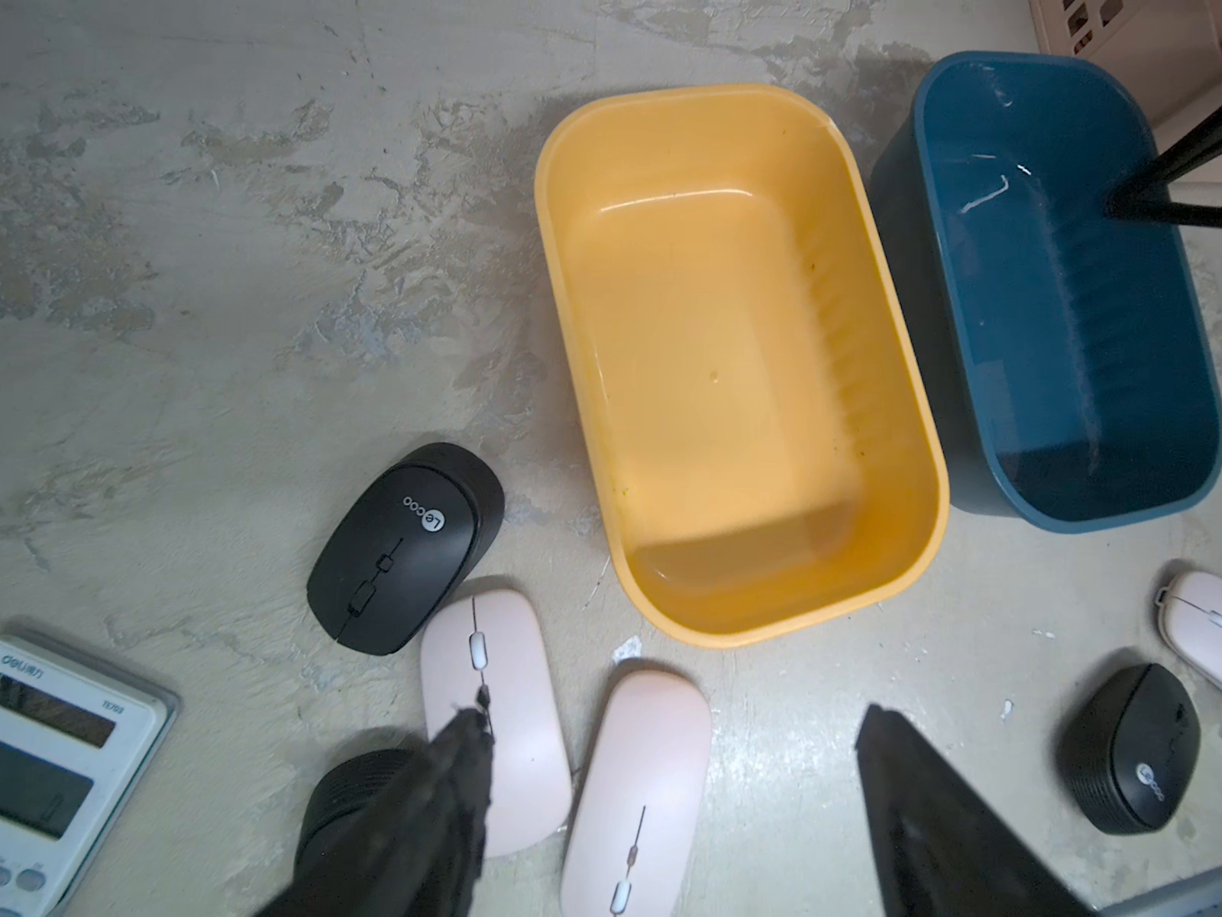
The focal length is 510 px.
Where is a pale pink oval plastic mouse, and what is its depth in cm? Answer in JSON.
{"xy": [635, 819], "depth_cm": 25.3}
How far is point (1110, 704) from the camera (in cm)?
29.8
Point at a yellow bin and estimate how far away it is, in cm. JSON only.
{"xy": [767, 460], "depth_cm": 29.4}
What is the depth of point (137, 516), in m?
0.237
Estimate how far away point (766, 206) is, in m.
0.315
